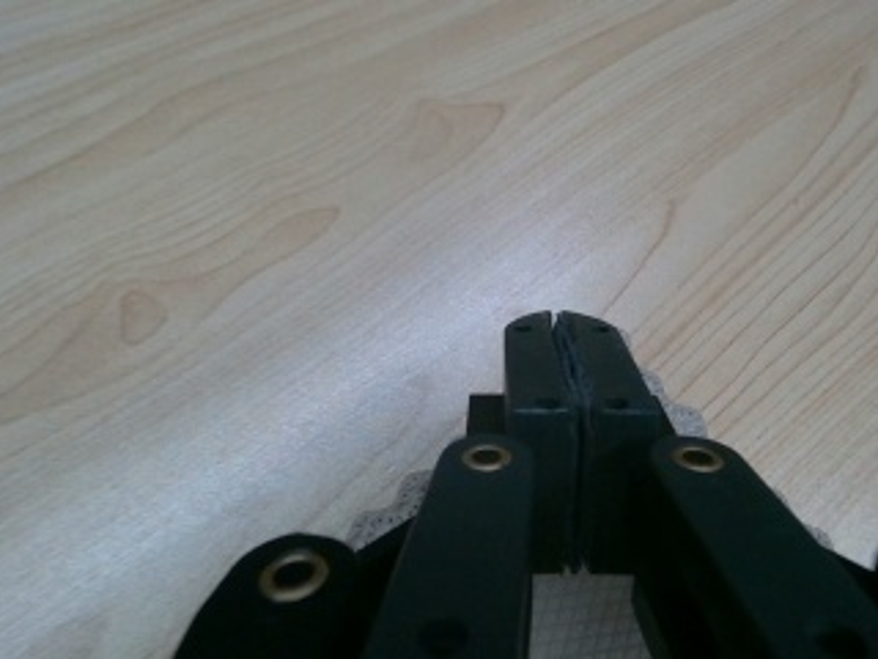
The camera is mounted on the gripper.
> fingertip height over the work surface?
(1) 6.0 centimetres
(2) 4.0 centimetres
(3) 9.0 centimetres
(2) 4.0 centimetres
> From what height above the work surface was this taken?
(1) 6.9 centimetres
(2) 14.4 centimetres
(2) 14.4 centimetres
